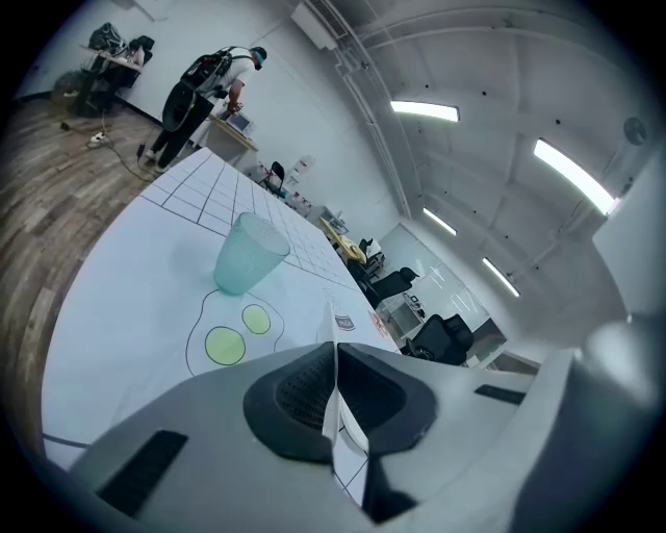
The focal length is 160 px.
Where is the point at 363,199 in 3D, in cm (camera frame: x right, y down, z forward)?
(92.4, -205.1, 456.1)

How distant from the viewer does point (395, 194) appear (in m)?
4.97

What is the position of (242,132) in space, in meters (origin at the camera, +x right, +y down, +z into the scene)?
(-1.365, -2.016, 1.747)

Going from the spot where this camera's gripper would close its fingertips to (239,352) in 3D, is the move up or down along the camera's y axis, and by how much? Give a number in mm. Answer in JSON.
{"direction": "down", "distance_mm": 46}

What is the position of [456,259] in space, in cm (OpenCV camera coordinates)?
(395.2, -20.5, 431.3)

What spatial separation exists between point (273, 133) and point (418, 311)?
5.16 m

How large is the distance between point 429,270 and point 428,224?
181.1 cm

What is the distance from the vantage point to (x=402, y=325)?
4.15 m

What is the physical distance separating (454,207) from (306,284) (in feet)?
18.70

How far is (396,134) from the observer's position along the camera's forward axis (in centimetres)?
311.9

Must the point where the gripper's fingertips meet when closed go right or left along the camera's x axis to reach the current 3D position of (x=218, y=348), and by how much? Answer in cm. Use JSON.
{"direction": "left", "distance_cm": 13.1}

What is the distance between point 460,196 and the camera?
348.7 centimetres

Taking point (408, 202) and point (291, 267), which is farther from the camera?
point (408, 202)

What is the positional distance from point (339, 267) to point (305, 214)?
3529 millimetres

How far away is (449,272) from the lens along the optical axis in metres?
4.31

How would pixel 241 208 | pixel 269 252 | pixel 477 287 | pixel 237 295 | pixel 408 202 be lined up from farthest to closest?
pixel 408 202
pixel 477 287
pixel 241 208
pixel 237 295
pixel 269 252

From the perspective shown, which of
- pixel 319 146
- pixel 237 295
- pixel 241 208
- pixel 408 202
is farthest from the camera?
pixel 408 202

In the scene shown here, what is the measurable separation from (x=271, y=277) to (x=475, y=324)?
5455 mm

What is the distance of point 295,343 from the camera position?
0.23 meters

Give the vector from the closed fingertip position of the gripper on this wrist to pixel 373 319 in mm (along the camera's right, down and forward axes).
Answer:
(151, 161, 495)

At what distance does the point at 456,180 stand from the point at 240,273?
16.465ft

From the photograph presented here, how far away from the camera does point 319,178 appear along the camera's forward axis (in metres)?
3.54

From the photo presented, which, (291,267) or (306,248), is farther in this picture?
(306,248)

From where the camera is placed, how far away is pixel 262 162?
273.0 cm

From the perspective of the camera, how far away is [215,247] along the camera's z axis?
227 millimetres

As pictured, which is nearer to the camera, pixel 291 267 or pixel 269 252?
pixel 269 252

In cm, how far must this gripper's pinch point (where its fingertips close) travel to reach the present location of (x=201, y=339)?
14.7
